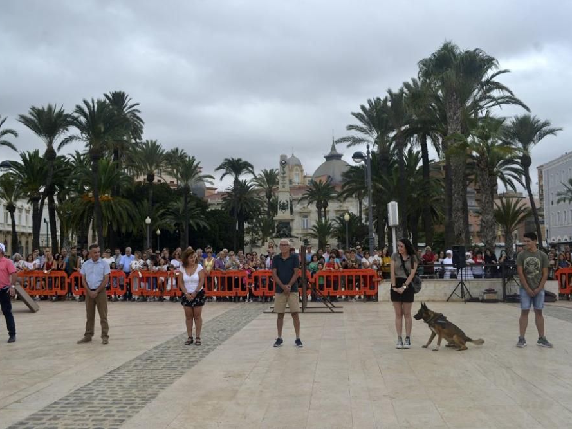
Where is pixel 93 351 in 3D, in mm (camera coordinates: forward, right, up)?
(9525, -3083, -2196)

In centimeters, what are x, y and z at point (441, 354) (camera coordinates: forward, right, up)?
(892, 231, -207)

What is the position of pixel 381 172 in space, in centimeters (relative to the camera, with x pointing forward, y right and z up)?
(4088, 647, 289)

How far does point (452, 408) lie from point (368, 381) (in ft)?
4.75

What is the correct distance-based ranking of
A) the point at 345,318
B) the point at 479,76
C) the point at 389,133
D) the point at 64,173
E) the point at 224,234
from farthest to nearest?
the point at 224,234 > the point at 64,173 > the point at 389,133 > the point at 479,76 > the point at 345,318

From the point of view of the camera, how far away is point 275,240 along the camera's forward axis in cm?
5115

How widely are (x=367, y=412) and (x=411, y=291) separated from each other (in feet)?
12.5

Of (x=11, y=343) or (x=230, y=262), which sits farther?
(x=230, y=262)

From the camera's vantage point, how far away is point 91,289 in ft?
34.2

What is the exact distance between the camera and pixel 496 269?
1935cm

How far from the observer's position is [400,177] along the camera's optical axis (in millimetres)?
34034

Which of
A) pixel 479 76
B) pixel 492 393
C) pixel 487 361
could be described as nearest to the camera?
pixel 492 393

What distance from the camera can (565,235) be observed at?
7690 centimetres

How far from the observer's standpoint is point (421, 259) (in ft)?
69.1

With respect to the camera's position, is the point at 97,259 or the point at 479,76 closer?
the point at 97,259

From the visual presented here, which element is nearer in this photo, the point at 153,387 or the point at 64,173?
the point at 153,387

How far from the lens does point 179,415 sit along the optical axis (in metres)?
5.65

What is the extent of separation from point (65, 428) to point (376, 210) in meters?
42.3

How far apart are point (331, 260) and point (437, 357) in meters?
11.2

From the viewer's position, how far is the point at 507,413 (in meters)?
5.63

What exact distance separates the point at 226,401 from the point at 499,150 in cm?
2361

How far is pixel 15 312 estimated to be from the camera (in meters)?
16.4

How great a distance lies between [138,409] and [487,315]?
10.6 meters
